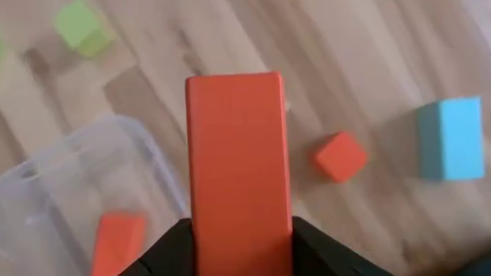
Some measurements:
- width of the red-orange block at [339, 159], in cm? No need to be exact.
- The breadth of the red-orange block at [339, 159] is about 3 centimetres.
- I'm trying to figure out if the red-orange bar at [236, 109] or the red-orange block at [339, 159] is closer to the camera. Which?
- Out of the red-orange bar at [236, 109] and the red-orange block at [339, 159], closest to the camera is the red-orange bar.
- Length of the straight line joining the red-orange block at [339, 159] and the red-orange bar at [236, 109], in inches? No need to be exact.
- A straight line from the red-orange block at [339, 159] to the red-orange bar at [236, 109] would be 7 inches long.
